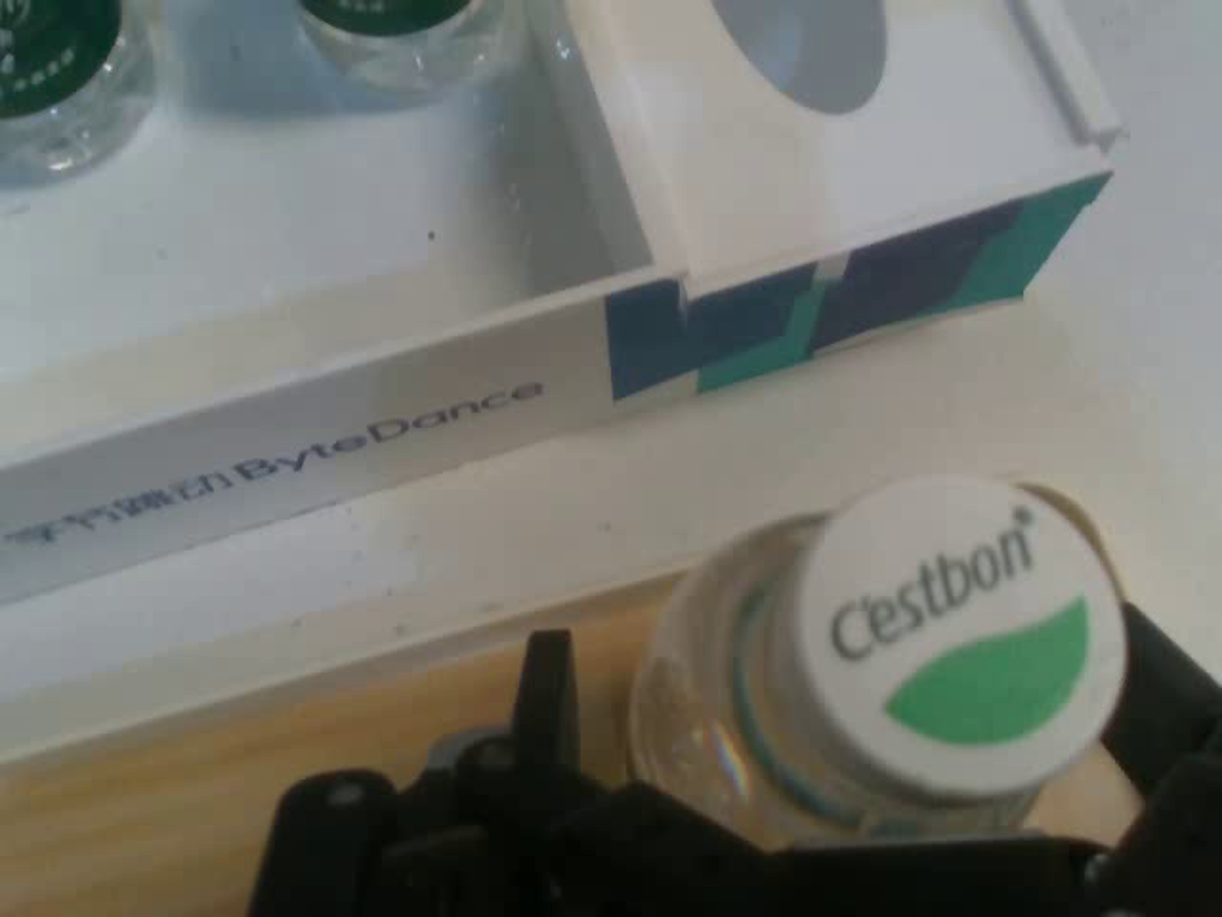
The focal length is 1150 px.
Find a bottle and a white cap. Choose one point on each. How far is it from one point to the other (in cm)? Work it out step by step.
Bottle: at (884, 667), depth ≈ 12.1 cm
White cap: at (948, 639), depth ≈ 12.2 cm
Gap in the image plane ≈ 0.7 cm
Depth gap = 12.2 - 12.1 = 0.1 cm
Distance = sqrt(gap in the image plane^2 + depth gap^2) = sqrt(0.7^2 + 0.1^2) = 0.7 cm
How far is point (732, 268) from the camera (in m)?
0.254
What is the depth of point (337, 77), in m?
0.353
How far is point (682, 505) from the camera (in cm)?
31.5
